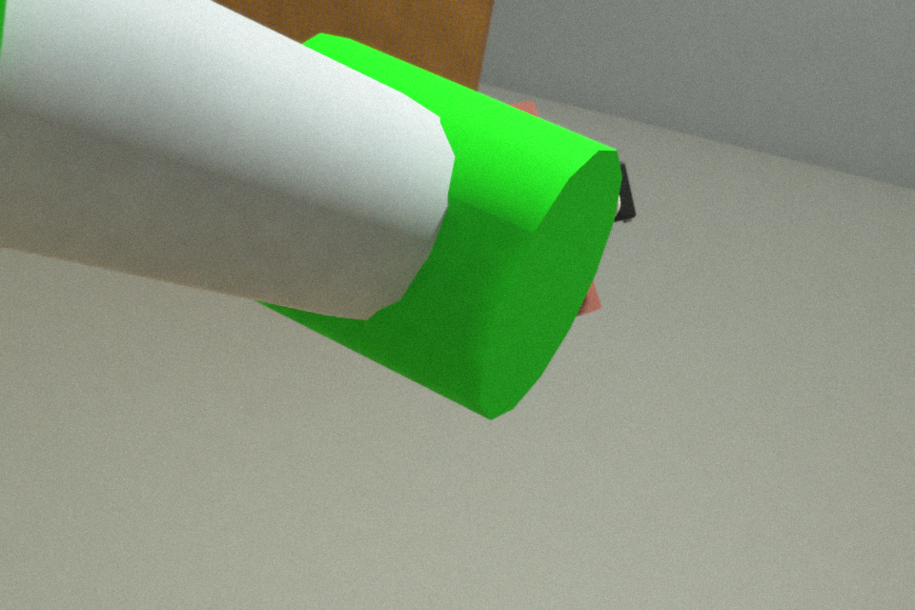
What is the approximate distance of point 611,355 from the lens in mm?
2307

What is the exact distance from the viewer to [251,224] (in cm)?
28.4

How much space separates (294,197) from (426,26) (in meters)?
1.848

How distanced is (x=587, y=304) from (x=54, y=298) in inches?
68.28

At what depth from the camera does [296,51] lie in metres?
0.299

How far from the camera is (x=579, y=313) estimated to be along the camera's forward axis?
0.622 meters

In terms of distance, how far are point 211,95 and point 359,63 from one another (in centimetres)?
11.2

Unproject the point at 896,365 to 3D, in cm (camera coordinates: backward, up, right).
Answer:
(-241.5, -11.3, 81.9)

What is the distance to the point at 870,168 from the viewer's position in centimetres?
294.5

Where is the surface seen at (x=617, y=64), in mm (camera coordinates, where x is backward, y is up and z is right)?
(-2930, 545, 362)

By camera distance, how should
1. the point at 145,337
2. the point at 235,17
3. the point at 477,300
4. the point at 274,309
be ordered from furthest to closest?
the point at 145,337
the point at 274,309
the point at 477,300
the point at 235,17

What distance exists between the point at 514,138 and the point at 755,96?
8.764ft

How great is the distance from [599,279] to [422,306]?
2.161 metres

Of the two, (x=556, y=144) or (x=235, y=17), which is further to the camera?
(x=556, y=144)

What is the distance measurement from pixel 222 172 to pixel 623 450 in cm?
189.3

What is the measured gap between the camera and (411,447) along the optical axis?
6.709 feet

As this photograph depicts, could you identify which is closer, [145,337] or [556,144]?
[556,144]

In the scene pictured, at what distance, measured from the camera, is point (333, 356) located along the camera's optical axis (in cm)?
218.6

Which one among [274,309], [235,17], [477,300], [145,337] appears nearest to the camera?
[235,17]

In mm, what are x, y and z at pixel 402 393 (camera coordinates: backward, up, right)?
(-2142, -146, -91)

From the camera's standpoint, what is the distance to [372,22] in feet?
6.949

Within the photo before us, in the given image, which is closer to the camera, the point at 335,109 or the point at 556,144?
the point at 335,109

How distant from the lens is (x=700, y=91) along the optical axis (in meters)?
2.925
